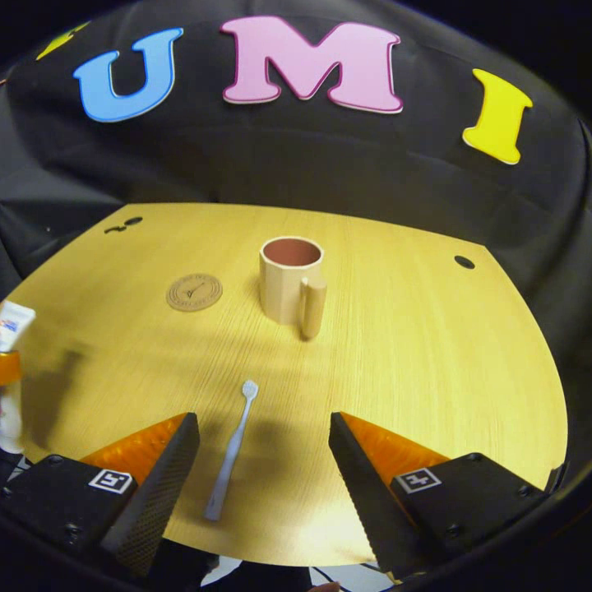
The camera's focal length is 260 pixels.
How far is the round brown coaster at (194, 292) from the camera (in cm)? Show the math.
True size ≈ 9.2 cm
Edge pixels: (167, 301), (221, 283)
Apparent size = √((221 - 167)² + (301 - 283)²) = 57 px
Depth = focal length × true size / apparent size = 260 × 9.2 / 57 = 42.0 cm
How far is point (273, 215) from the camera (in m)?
0.62
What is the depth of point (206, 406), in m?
0.26
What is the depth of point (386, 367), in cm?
28.1
